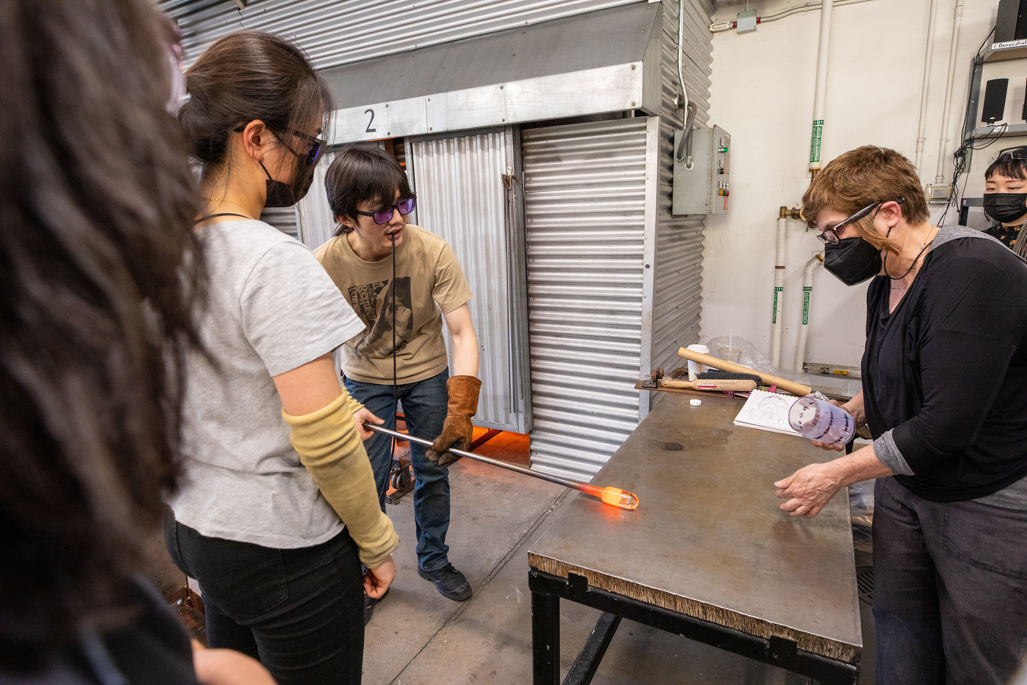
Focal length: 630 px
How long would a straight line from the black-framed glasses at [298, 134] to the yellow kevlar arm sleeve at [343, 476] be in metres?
Roughly 0.58 metres.
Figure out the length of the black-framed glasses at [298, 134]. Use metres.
Looks like 0.17 metres.
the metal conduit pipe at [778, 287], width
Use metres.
Maybe 0.04 metres.
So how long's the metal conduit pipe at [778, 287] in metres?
It comes to about 0.73 metres.
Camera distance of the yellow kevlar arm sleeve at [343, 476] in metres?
The yellow kevlar arm sleeve at [343, 476] sits about 1.03 metres away.
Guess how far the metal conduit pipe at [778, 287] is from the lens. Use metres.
It's 2.90 metres away.
